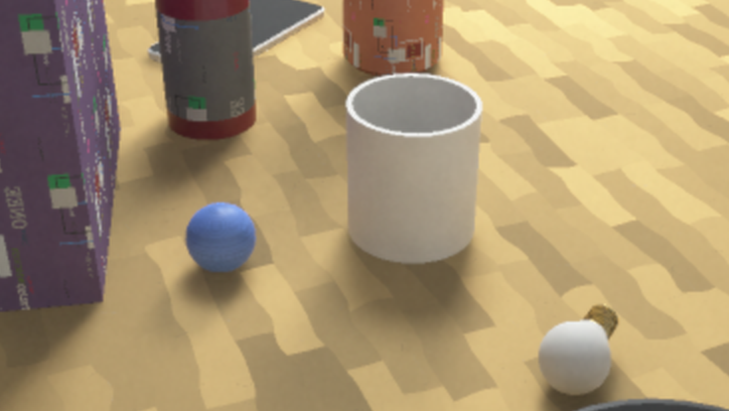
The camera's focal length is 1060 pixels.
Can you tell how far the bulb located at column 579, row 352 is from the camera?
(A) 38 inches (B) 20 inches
(B) 20 inches
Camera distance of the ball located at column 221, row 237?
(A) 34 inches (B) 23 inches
(B) 23 inches
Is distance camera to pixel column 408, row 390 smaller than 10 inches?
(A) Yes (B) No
(B) No
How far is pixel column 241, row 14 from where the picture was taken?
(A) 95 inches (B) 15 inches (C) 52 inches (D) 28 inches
(D) 28 inches
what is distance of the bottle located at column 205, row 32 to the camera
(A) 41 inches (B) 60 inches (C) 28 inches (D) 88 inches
(C) 28 inches
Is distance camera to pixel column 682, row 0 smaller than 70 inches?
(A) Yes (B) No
(A) Yes
